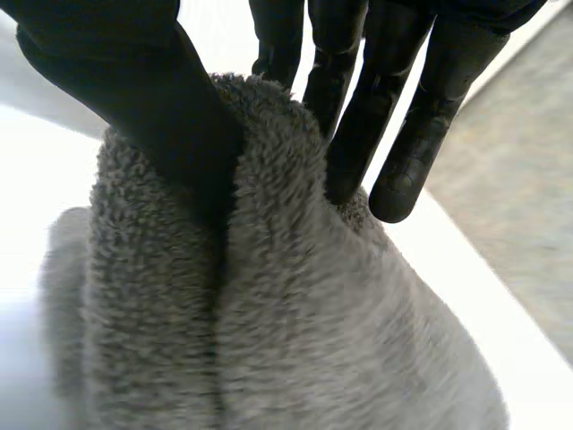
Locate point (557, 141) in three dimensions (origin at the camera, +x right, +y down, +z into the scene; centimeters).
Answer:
(50.4, -13.1, 64.2)

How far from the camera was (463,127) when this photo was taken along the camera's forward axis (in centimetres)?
80.0

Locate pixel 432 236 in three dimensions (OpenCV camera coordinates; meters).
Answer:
(0.263, 0.042, 0.620)

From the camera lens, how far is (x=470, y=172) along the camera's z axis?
0.756m

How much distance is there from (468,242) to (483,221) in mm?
50

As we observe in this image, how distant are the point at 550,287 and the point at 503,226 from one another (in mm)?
133

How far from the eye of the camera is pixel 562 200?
61.1cm

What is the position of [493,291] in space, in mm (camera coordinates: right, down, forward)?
(356, 135, 593)

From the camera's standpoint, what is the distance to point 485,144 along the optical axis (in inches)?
29.41

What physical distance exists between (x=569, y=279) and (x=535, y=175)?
0.197 meters

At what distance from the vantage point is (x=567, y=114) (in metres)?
0.643

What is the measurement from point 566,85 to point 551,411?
1.887ft

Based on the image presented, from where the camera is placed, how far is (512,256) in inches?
25.46

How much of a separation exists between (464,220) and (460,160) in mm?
142

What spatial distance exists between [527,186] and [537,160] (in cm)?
5.2

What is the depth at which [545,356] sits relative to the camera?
514mm

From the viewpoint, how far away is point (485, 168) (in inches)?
28.81

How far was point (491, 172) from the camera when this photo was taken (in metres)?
0.722
